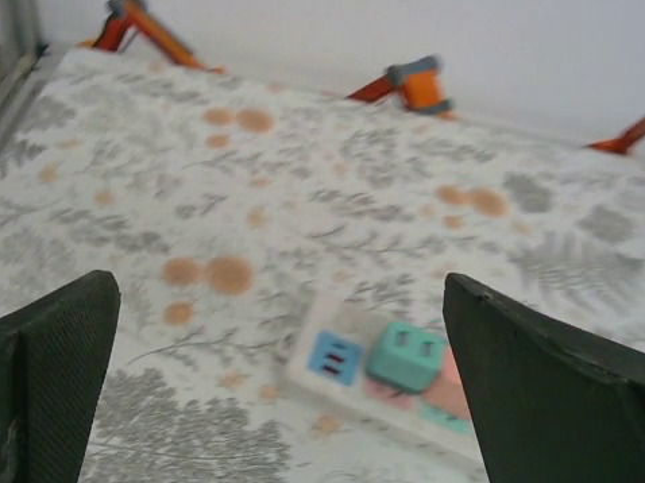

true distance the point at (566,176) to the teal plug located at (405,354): 395 mm.
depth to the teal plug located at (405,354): 355 mm.
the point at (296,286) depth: 457 mm.
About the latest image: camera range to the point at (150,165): 499 mm.
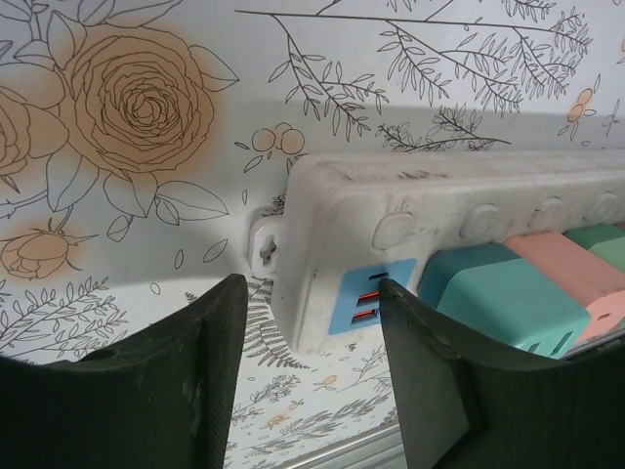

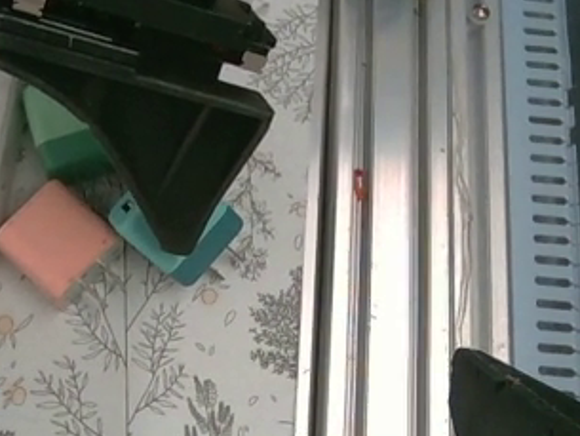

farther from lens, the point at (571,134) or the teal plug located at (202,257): The point at (571,134).
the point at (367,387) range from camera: 351 mm.
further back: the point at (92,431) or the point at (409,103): The point at (409,103).
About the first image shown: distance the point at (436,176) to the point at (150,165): 303 mm.
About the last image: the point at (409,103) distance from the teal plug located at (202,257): 146 mm.
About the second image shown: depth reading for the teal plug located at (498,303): 129 mm.
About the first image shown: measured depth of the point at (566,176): 639 mm.
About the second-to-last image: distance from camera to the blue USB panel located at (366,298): 151 mm.
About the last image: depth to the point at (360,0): 428 mm.
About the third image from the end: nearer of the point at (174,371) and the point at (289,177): The point at (174,371).
